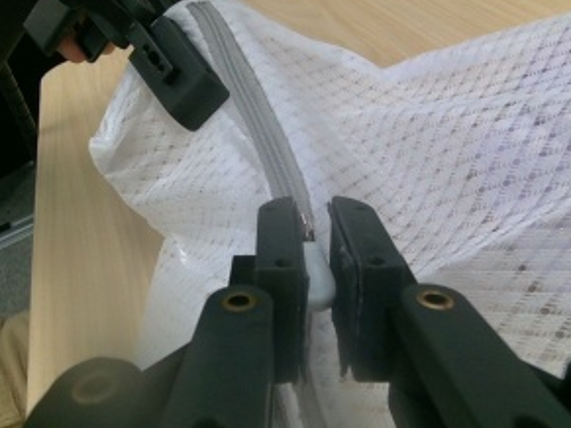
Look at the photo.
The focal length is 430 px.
In terms of distance to the camera, which is greater: the zipper @ (258, 128) or the surface at (389, 120)?
1. the surface at (389, 120)
2. the zipper @ (258, 128)
Answer:
1. the surface at (389, 120)
which is nearer, the surface at (497, 18) or the surface at (316, 266)
1. the surface at (316, 266)
2. the surface at (497, 18)
Answer:
1. the surface at (316, 266)
Depth estimate for the surface at (157, 313), please.
1. 46.3 cm
2. 30.0 cm
3. 71.3 cm
4. 19.5 cm
Answer:
4. 19.5 cm
Tell me by how much the surface at (61, 183) is farther from the camera than the surface at (261, 61).
1. 12.0 cm
2. 25.5 cm
3. 5.6 cm
4. 2.6 cm
Answer:
1. 12.0 cm
How far back from the lens is the surface at (42, 234)?
1. 54.4 cm
2. 25.2 cm
3. 11.7 cm
Answer:
2. 25.2 cm
